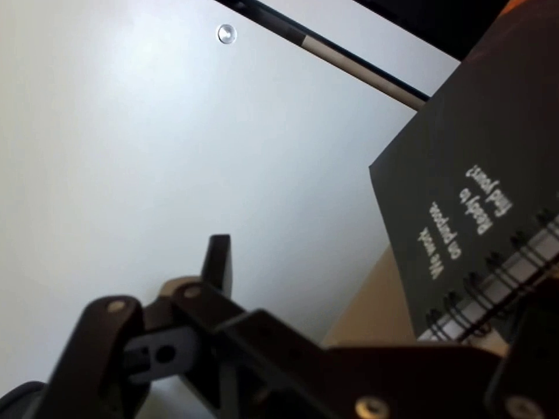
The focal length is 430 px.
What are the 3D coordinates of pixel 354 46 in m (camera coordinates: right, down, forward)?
(0.228, -0.493, 1.302)

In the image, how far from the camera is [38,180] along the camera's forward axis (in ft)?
4.559

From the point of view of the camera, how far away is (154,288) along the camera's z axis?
1536 millimetres

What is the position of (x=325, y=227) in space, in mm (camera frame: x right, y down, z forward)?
(155, 61, 1459)

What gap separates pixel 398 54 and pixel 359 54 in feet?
0.381

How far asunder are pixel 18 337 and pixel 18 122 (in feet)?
2.691

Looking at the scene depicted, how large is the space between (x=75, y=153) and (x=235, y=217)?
0.554 m

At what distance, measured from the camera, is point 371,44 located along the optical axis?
1297 mm

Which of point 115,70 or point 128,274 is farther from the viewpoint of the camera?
point 128,274

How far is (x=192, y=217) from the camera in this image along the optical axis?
57.08 inches

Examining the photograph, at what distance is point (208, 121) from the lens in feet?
4.433

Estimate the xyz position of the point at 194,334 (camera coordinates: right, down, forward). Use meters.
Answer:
(-0.022, 0.032, 0.109)

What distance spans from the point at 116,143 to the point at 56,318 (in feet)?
2.356

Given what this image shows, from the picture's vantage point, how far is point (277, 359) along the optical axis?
0.084 m

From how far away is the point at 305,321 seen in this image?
5.246 ft

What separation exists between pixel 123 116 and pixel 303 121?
1.867 ft

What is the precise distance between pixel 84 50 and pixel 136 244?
25.24 inches

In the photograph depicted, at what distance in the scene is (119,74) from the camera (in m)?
1.297

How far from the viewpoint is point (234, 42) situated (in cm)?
128.1
